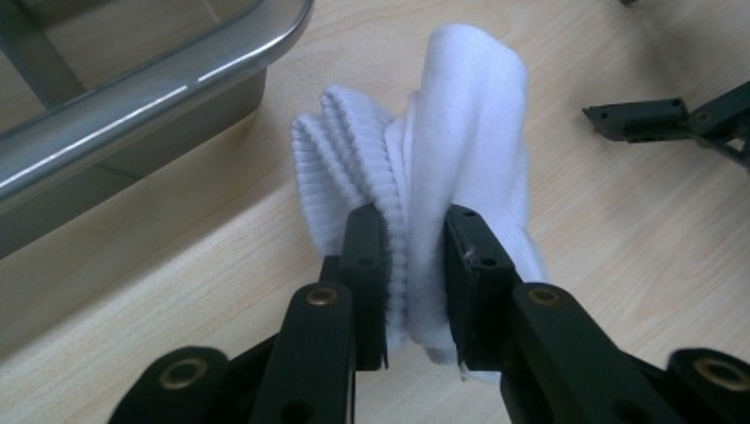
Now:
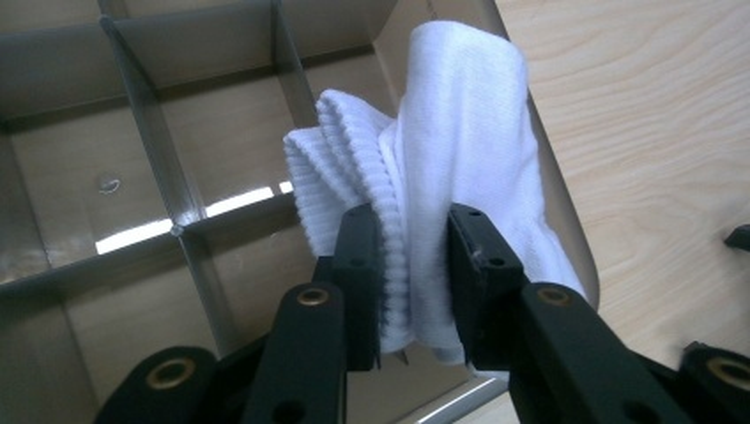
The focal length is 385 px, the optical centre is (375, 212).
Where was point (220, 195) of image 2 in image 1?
out of view
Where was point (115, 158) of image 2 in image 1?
out of view
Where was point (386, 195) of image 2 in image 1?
moved
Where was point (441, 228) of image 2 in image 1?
moved
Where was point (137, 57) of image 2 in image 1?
out of view
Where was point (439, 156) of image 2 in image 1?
moved
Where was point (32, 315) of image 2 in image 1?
out of view
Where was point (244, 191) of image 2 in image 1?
out of view
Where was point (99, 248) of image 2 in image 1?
out of view
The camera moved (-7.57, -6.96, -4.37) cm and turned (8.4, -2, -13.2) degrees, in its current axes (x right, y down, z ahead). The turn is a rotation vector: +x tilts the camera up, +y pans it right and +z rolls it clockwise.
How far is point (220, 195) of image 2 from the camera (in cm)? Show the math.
Same point in image 1: out of view, so can't triangulate
Depth ≈ 17.9 cm
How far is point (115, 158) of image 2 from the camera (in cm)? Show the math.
Same point in image 1: out of view, so can't triangulate
Depth ≈ 16.9 cm
